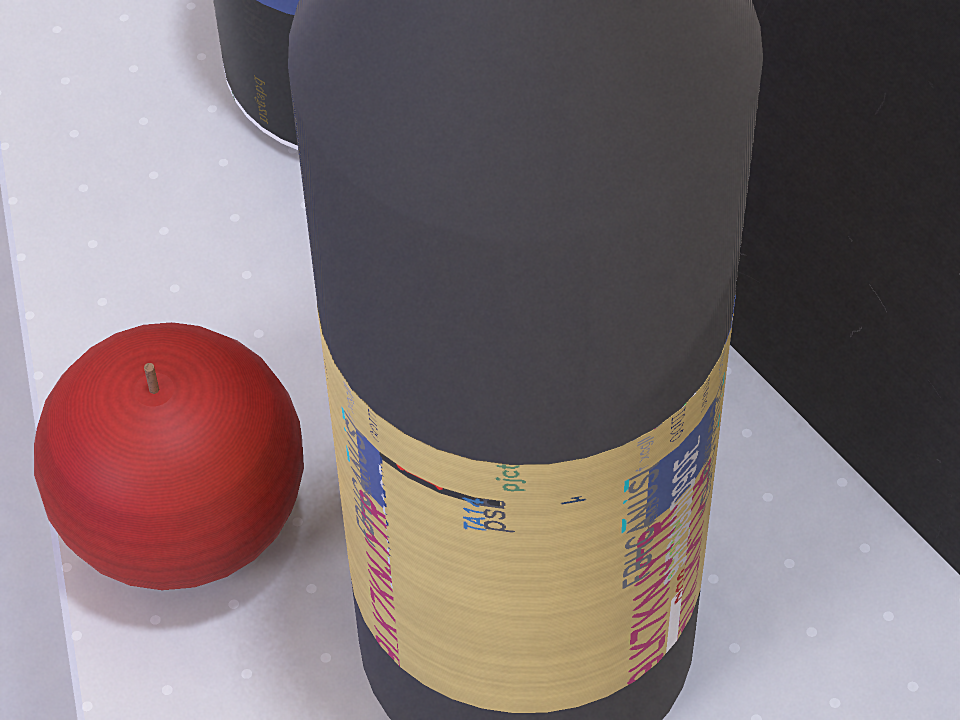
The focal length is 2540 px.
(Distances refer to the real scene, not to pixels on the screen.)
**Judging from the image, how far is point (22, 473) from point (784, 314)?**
About 89.7 cm

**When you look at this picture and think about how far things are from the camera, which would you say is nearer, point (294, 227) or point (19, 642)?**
Point (294, 227)

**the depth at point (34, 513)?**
About 148.2 cm

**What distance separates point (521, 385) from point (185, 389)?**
About 16.6 cm

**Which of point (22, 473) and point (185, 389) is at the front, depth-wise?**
Point (185, 389)

